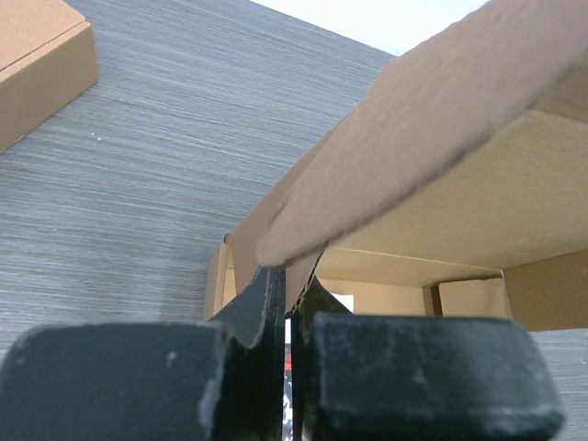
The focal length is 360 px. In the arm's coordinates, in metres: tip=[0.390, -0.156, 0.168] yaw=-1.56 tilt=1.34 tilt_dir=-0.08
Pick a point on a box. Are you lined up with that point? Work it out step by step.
Box: pixel (48, 52)
Going straight down, the gripper lands at: (214, 325)
Gap right in the image ≈ -0.139 m
Gap up in the image ≈ 0.158 m
Image right, in the arm's axes = (cos(yaw), sin(yaw)) = (cos(-1.56), sin(-1.56)) = (0.011, -1.000)
Image up, in the arm's axes = (-sin(yaw), cos(yaw)) = (1.000, 0.011)
Move = gap right × image right + gap up × image up = -0.139 × (0.011, -1.000) + 0.158 × (1.000, 0.011) = (0.156, 0.141) m
Target = tip + move = (0.390, -0.156) + (0.156, 0.141) = (0.546, -0.015) m
Distance to move = √(0.156² + 0.141²) = 0.210 m
Lined up (within 0.02 m)? 0.210 ≥ 0.02, so no
